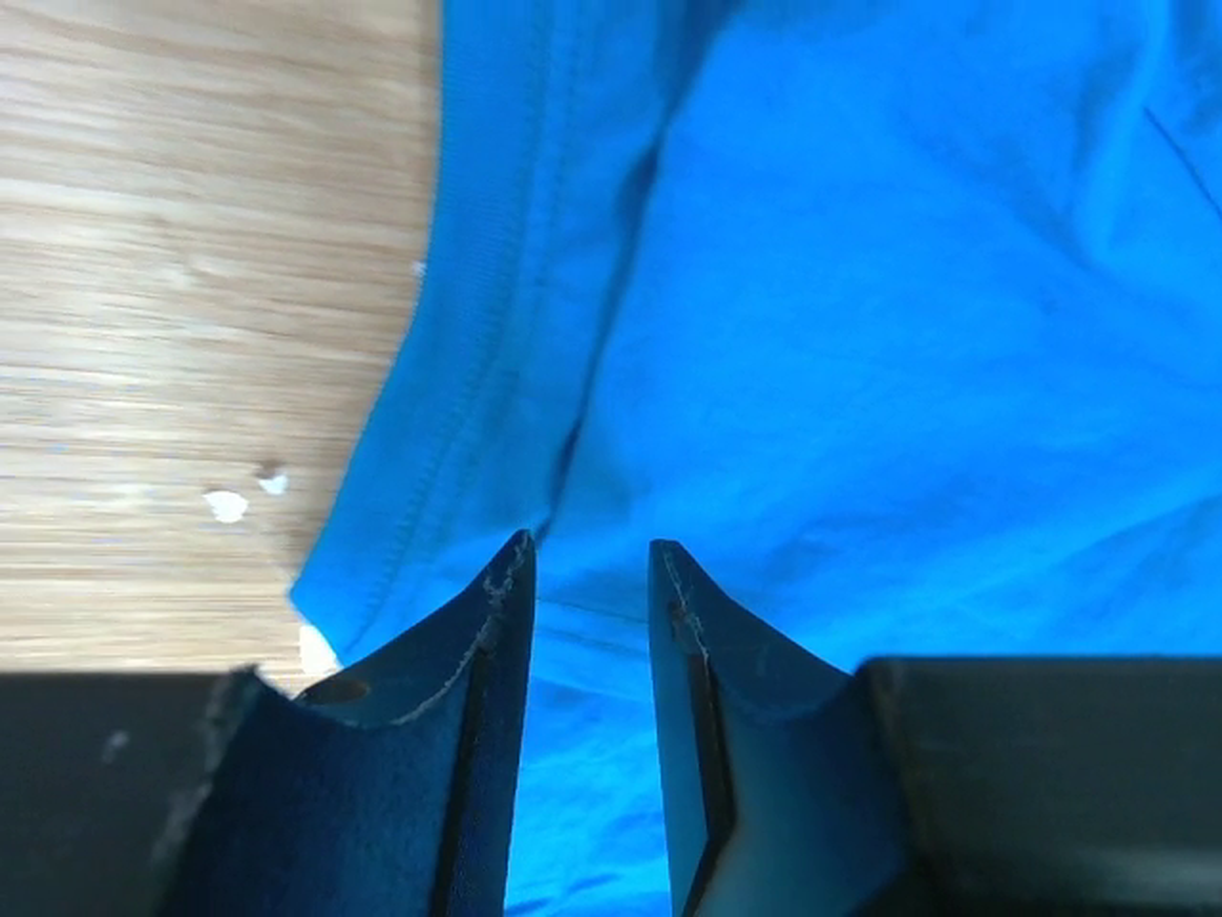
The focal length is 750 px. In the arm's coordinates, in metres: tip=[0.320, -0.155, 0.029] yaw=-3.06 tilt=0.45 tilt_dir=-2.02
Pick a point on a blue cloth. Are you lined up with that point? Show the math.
Blue cloth: at (829, 295)
Going straight down, the gripper lands at: (584, 527)
Error right in the image ≈ 0.048 m
Error up in the image ≈ 0.047 m
Image right, in the arm's axes = (cos(yaw), sin(yaw)) = (cos(-3.06), sin(-3.06)) = (-0.997, -0.082)
Image up, in the arm's axes = (-sin(yaw), cos(yaw)) = (0.082, -0.997)
Move = error right × image right + error up × image up = 0.048 × (-0.997, -0.082) + 0.047 × (0.082, -0.997) = (-0.044, -0.051) m
Target = tip + move = (0.320, -0.155) + (-0.044, -0.051) = (0.276, -0.206) m
Length of the move = √((-0.044)² + (-0.051)²) = 0.067 m
Lined up (within 0.02 m)? 0.067 ≥ 0.02, so no
